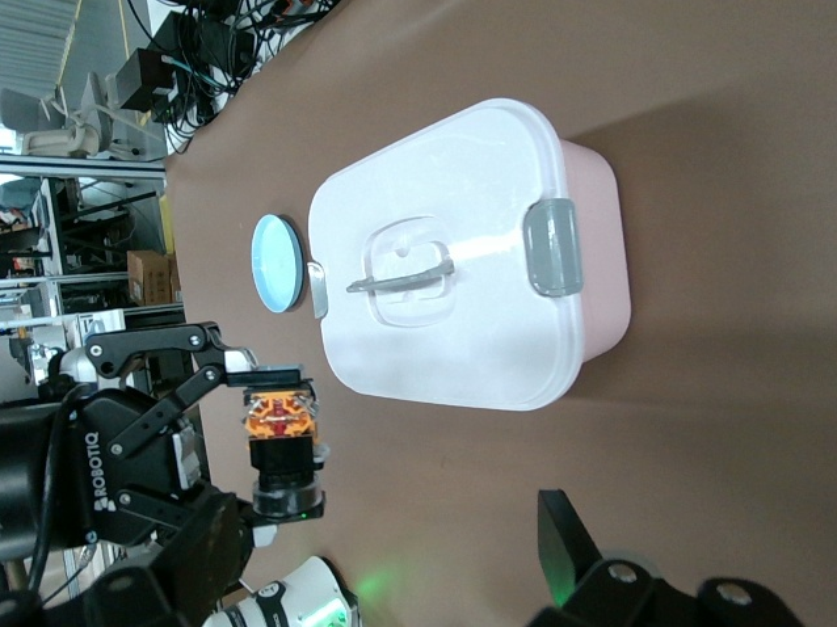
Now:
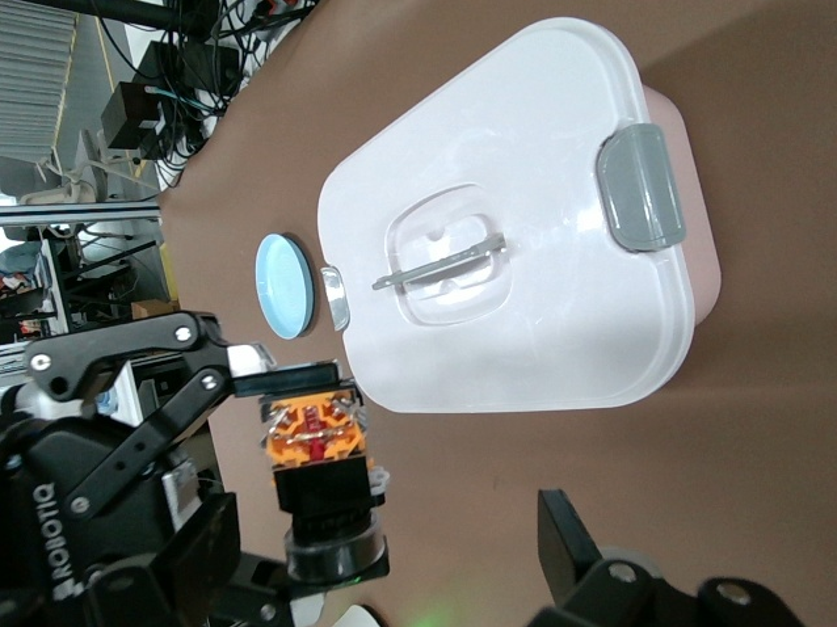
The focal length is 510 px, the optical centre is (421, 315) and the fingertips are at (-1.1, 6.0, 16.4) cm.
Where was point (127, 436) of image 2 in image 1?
[151, 406]
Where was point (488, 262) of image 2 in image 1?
[440, 283]
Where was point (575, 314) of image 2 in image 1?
[498, 335]
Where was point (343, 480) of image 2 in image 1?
[295, 451]
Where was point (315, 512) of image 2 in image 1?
[275, 470]
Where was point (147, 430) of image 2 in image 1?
[165, 404]
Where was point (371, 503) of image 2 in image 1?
[314, 467]
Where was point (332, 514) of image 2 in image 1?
[286, 472]
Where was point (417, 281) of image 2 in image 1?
[385, 289]
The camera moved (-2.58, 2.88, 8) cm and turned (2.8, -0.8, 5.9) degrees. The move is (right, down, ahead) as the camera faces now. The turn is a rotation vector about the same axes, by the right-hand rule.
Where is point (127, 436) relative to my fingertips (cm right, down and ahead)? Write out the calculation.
Match in image 1: (151, 406)
Lens distortion: small
Without the rotation = (151, 406) rotated by (-2.8, 0.8, -5.9) degrees = (169, 458)
Shift in x = 169 - 127 = 42 px
Pixels from centre = 169 - 421 = -252 px
Depth = (focal length * move right - pixels from centre * move ahead) / shift = (510 * (-2.58) - (-252) * 8) / 42 = (-1315.8 - (-2016)) / 42 = 700.2 / 42 = 16.7 cm
Right of the camera = (x - centre x) * depth / focal length = (127 - 421) * 16.7 / 510 = -9.6 cm
Down from the camera = (y - centre y) * depth / focal length = (436 - 315) * 16.7 / 510 = 4.0 cm
Offset = (right, down, depth) - fingertips = (-9.6, 4.0, 16.7) - (-1.1, 6.0, 16.4) = (-8.5, -2.0, 0.3) cm
If I closed now, would that point be between the fingertips? no
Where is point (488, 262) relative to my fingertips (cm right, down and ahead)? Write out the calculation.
Match in image 1: (440, 283)
Lens distortion: small
Without the rotation = (440, 283) rotated by (-2.8, 0.8, -5.9) degrees = (445, 306)
Shift in y = 306 - 262 = 44 px
Pixels from centre = 306 - 315 = -9 px
Depth = (focal length * move down - pixels from centre * move ahead) / shift = (510 * 2.88 - (-9) * 8) / 44 = (1468.8 - (-72)) / 44 = 1540.8 / 44 = 35.0 cm
Right of the camera = (x - centre x) * depth / focal length = (488 - 421) * 35.0 / 510 = 4.6 cm
Down from the camera = (y - centre y) * depth / focal length = (262 - 315) * 35.0 / 510 = -3.6 cm
Offset = (right, down, depth) - fingertips = (4.6, -3.6, 35.0) - (-1.1, 6.0, 16.4) = (5.7, -9.6, 18.6) cm
If I closed now, would that point be between the fingertips? no
